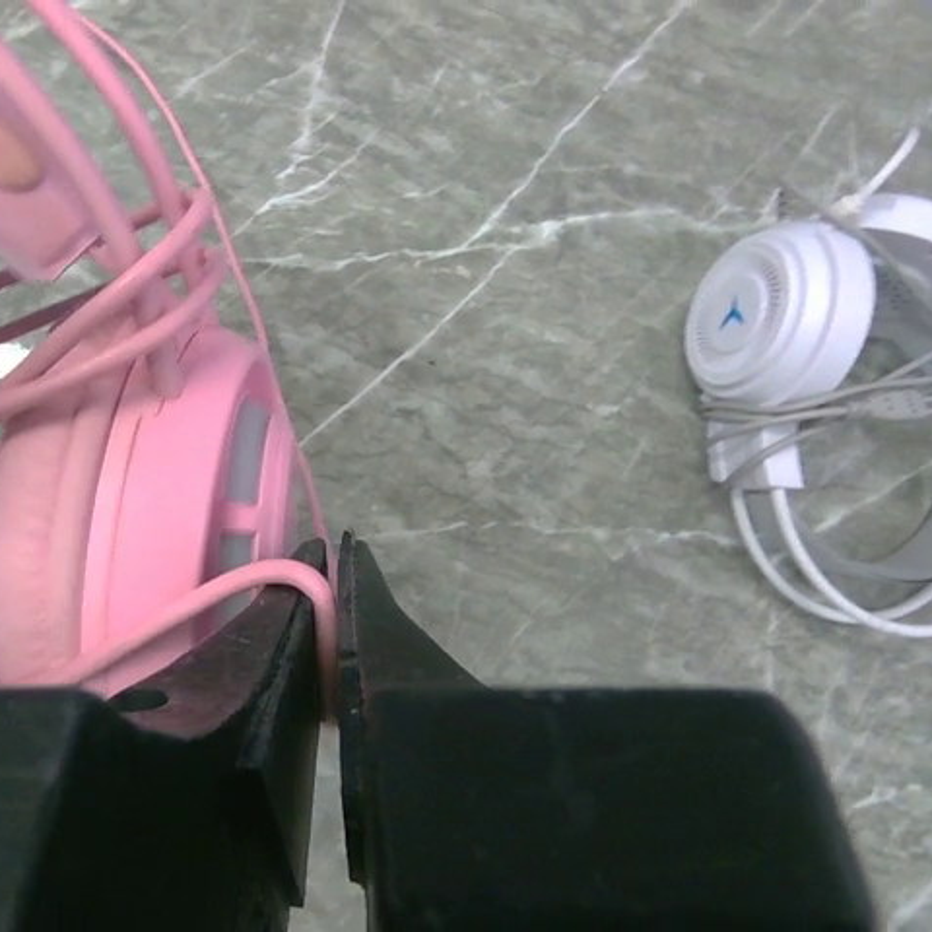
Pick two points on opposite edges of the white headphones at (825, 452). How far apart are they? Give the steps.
True span ≈ 20.7 cm
Endpoints: (825, 210), (825, 618)
Span in the image = 618 − 210 = 408 px
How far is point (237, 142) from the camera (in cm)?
40.2
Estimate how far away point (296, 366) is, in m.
0.387
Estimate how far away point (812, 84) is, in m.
0.463
